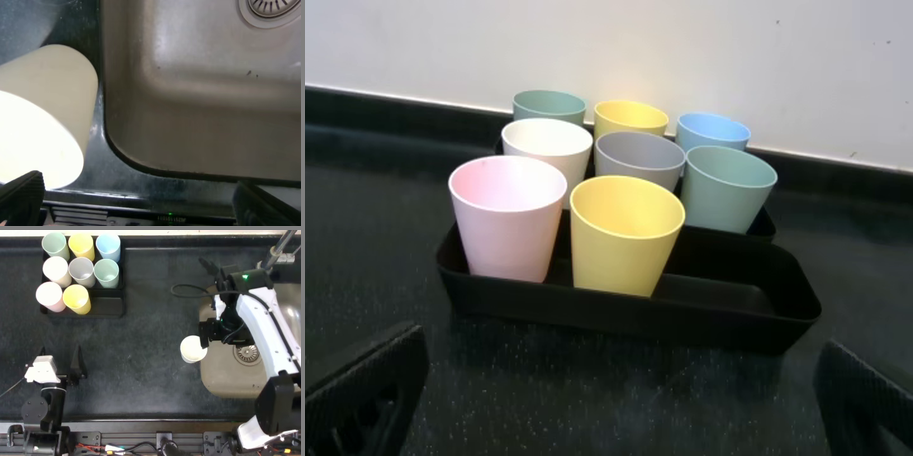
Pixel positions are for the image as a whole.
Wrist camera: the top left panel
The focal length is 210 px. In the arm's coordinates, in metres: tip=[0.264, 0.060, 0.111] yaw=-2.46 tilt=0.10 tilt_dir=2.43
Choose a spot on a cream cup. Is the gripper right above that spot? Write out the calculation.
Cream cup: pixel (20, 125)
Spot straight below the gripper: (147, 21)
Error right in the image ≈ -0.061 m
Error up in the image ≈ 0.019 m, after correcting for the viewing angle (in raw pixels, the point is below the landing spot)
Image right, in the arm's axes = (cos(yaw), sin(yaw)) = (cos(-2.46), sin(-2.46)) = (-0.777, -0.630)
Image up, in the arm's axes = (-sin(yaw), cos(yaw)) = (0.630, -0.777)
Move = error right · image right + error up · image up = -0.061 · (-0.777, -0.630) + 0.019 · (0.630, -0.777) = (0.059, 0.024) m
New position = tip + move = (0.264, 0.060) + (0.059, 0.024) = (0.323, 0.084) m
Length of the move = √(0.059² + 0.024²) = 0.064 m
Lined up (within 0.02 m)? 0.064 ≥ 0.02, so no
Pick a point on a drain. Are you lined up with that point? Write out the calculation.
Drain: pixel (277, 9)
Spot straight below the gripper: (147, 21)
Error right in the image ≈ 0.185 m
Error up in the image ≈ 0.004 m
Image right, in the arm's axes = (cos(yaw), sin(yaw)) = (cos(-2.46), sin(-2.46)) = (-0.777, -0.630)
Image up, in the arm's axes = (-sin(yaw), cos(yaw)) = (0.630, -0.777)
Move = error right · image right + error up · image up = 0.185 · (-0.777, -0.630) + 0.004 · (0.630, -0.777) = (-0.141, -0.120) m
New position = tip + move = (0.264, 0.060) + (-0.141, -0.120) = (0.123, -0.060) m
Length of the move = √((-0.141)² + (-0.120)²) = 0.185 m
Lined up (within 0.02 m)? 0.185 ≥ 0.02, so no
